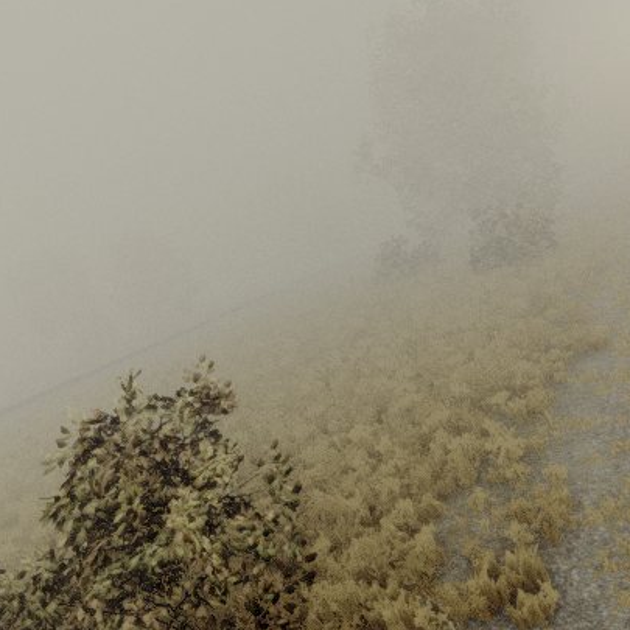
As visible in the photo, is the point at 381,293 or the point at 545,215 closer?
the point at 381,293

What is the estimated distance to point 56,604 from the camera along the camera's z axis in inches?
238

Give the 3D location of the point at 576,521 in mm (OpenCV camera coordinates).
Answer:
(3410, 2726, 6582)

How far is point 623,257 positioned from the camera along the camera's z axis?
19.9 meters

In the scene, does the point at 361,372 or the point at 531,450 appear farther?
the point at 361,372

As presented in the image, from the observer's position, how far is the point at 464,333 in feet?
55.3

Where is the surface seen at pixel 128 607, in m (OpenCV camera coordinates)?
(-2.21, 3.46, 5.66)

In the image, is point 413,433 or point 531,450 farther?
point 413,433

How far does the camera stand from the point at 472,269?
28.5m

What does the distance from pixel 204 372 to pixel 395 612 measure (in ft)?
65.8

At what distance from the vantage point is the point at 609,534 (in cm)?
628

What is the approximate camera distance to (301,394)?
1584 centimetres

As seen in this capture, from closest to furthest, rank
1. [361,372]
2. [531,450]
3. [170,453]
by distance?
[170,453] → [531,450] → [361,372]

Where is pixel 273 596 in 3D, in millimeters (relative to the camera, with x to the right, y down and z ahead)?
(-477, 3151, 5423)

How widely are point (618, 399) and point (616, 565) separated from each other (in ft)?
14.9

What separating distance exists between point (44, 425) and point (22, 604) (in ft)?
69.2

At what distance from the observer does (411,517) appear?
7844 millimetres

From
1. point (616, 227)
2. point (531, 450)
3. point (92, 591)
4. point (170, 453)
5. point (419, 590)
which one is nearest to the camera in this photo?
point (92, 591)

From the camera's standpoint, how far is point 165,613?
20.6ft
